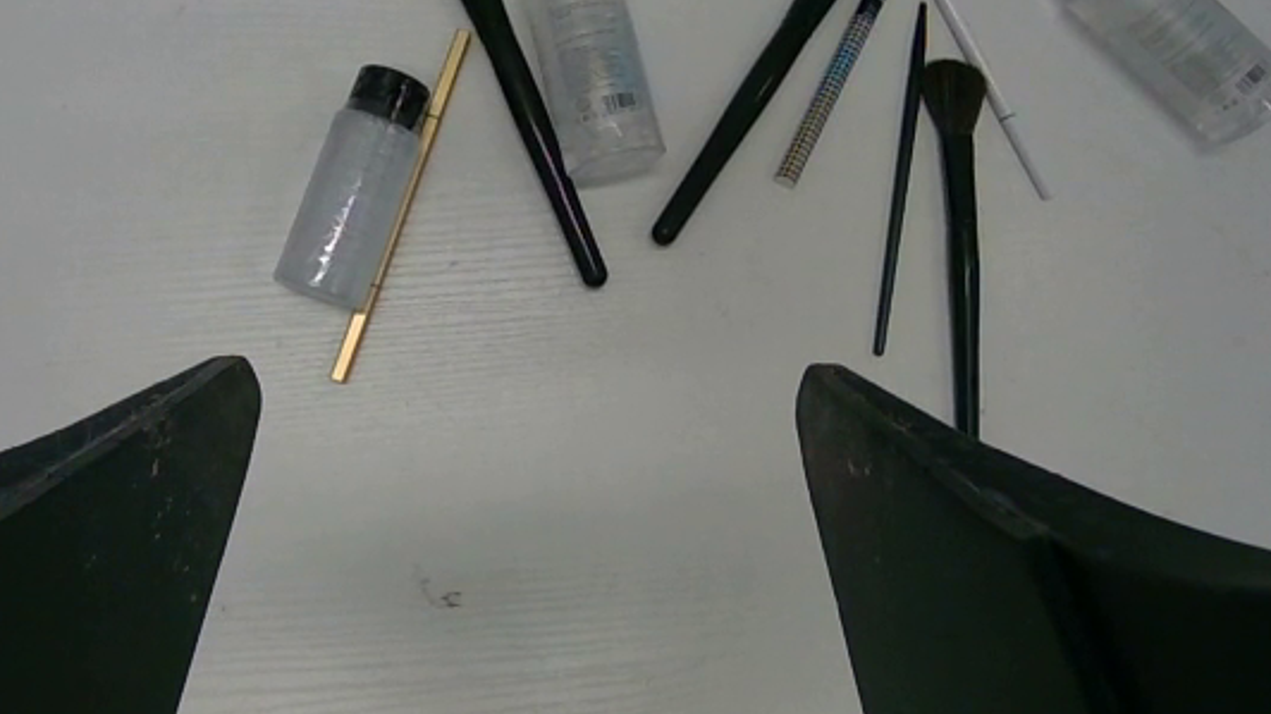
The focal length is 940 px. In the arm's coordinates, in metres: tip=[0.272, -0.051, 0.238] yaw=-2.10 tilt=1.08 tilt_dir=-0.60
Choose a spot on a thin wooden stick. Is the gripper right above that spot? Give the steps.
Thin wooden stick: pixel (400, 211)
Where the gripper would land: (474, 424)
Gap right in the image ≈ -0.031 m
Gap up in the image ≈ 0.084 m
Image right, in the arm's axes = (cos(yaw), sin(yaw)) = (cos(-2.10), sin(-2.10)) = (-0.505, -0.863)
Image up, in the arm's axes = (-sin(yaw), cos(yaw)) = (0.863, -0.505)
Move = gap right · image right + gap up · image up = -0.031 · (-0.505, -0.863) + 0.084 · (0.863, -0.505) = (0.088, -0.016) m
New position = tip + move = (0.272, -0.051) + (0.088, -0.016) = (0.360, -0.067) m
Length of the move = √(0.088² + (-0.016)²) = 0.089 m
Lined up (within 0.02 m)? 0.089 ≥ 0.02, so no
